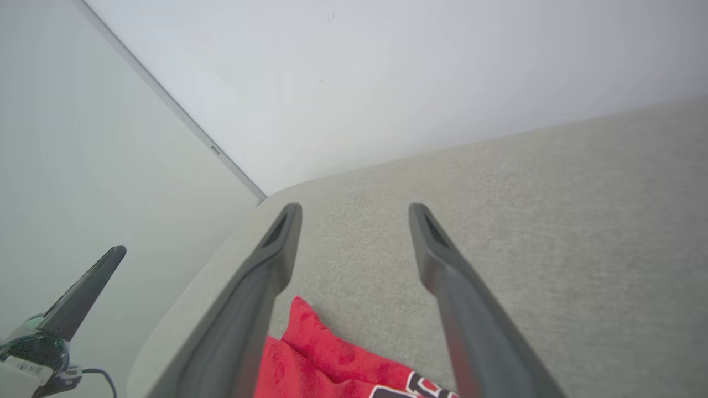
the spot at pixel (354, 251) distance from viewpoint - 32.9 cm
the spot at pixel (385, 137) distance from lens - 64.2 cm
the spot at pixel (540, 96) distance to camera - 44.0 cm
